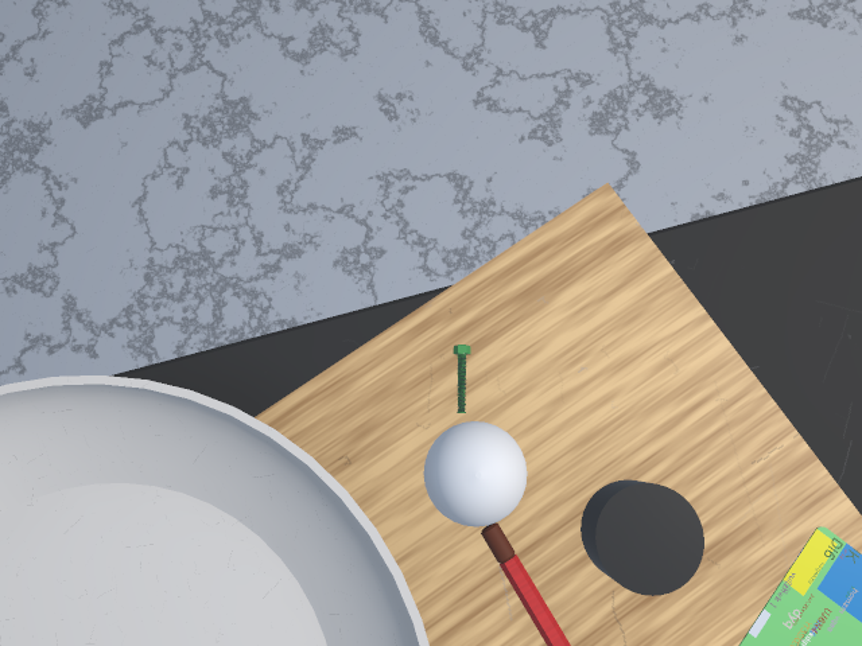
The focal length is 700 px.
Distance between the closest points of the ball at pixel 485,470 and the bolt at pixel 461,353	0.9 centimetres
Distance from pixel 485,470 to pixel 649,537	6.8 centimetres
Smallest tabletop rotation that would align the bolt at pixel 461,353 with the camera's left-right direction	89 deg
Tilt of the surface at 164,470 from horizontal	28 deg
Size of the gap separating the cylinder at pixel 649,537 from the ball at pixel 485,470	2.9 centimetres
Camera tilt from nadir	10 deg
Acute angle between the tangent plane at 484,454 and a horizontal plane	24 deg
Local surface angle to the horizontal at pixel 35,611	0 deg
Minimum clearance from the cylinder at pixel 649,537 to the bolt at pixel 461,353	6.2 centimetres
